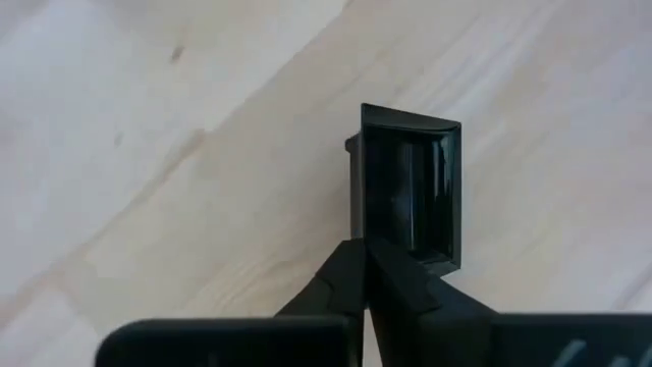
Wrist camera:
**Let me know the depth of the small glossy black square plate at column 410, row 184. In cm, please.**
About 12.9 cm.

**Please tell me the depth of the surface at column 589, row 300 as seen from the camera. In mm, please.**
About 148 mm.

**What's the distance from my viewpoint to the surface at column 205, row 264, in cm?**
About 13.8 cm.

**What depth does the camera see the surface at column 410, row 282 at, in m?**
About 0.070 m.

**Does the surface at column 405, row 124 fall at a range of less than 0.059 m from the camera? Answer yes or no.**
No.

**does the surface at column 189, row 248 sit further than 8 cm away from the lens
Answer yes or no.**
Yes.

